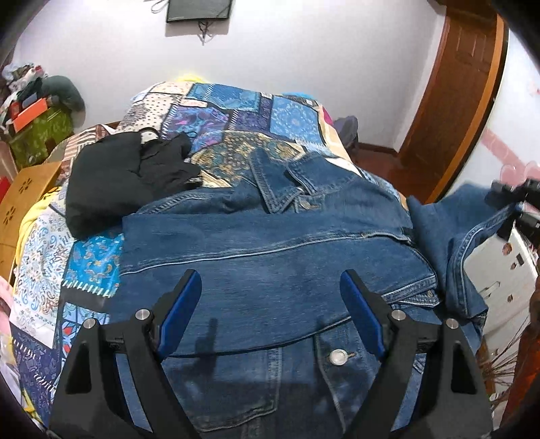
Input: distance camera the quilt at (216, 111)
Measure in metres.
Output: 0.549m.
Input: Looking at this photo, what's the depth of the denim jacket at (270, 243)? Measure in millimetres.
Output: 234mm.
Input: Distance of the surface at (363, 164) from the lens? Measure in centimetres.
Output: 167.5cm.
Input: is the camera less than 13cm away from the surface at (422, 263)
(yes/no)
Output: No.
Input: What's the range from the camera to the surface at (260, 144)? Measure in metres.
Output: 0.376m.
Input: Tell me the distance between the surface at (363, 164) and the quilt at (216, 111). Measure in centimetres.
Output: 151.1cm.
